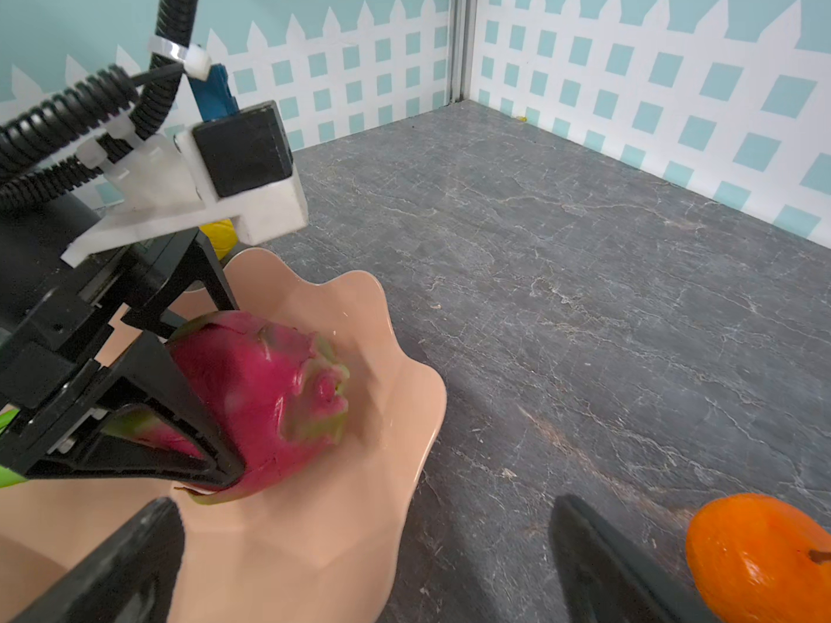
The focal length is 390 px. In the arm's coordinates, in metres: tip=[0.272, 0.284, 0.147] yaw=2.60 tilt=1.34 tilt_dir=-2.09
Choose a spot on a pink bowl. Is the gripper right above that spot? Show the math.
Pink bowl: at (299, 572)
Spot straight below the gripper: (375, 609)
Offset right in the image ~ -0.039 m
Offset up in the image ~ 0.026 m
Image right, in the arm's axes = (cos(yaw), sin(yaw)) = (cos(2.60), sin(2.60)) = (-0.857, 0.516)
Image up, in the arm's axes = (-sin(yaw), cos(yaw)) = (-0.516, -0.857)
Move = offset right * image right + offset up * image up = -0.039 * (-0.857, 0.516) + 0.026 * (-0.516, -0.857) = (0.020, -0.042) m
New position = tip + move = (0.272, 0.284) + (0.020, -0.042) = (0.292, 0.242) m
Length of the move = sqrt(0.020**2 + (-0.042)**2) = 0.047 m
Lined up (within 0.02 m)? 0.047 >= 0.02, so no
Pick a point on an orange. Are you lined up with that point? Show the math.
Orange: at (779, 578)
Spot straight below the gripper: (375, 609)
Offset right in the image ~ 0.164 m
Offset up in the image ~ 0.012 m
Image right, in the arm's axes = (cos(yaw), sin(yaw)) = (cos(2.60), sin(2.60)) = (-0.857, 0.516)
Image up, in the arm's axes = (-sin(yaw), cos(yaw)) = (-0.516, -0.857)
Move = offset right * image right + offset up * image up = 0.164 * (-0.857, 0.516) + 0.012 * (-0.516, -0.857) = (-0.147, 0.074) m
New position = tip + move = (0.272, 0.284) + (-0.147, 0.074) = (0.125, 0.358) m
Length of the move = sqrt((-0.147)**2 + 0.074**2) = 0.165 m
Lined up (within 0.02 m)? 0.165 >= 0.02, so no
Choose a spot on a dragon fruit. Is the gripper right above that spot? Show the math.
Dragon fruit: at (288, 378)
Spot straight below the gripper: (375, 609)
Offset right in the image ~ -0.042 m
Offset up in the image ~ 0.089 m
Image right, in the arm's axes = (cos(yaw), sin(yaw)) = (cos(2.60), sin(2.60)) = (-0.857, 0.516)
Image up, in the arm's axes = (-sin(yaw), cos(yaw)) = (-0.516, -0.857)
Move = offset right * image right + offset up * image up = -0.042 * (-0.857, 0.516) + 0.089 * (-0.516, -0.857) = (-0.010, -0.098) m
New position = tip + move = (0.272, 0.284) + (-0.010, -0.098) = (0.262, 0.186) m
Length of the move = sqrt((-0.010)**2 + (-0.098)**2) = 0.099 m
Lined up (within 0.02 m)? 0.099 >= 0.02, so no
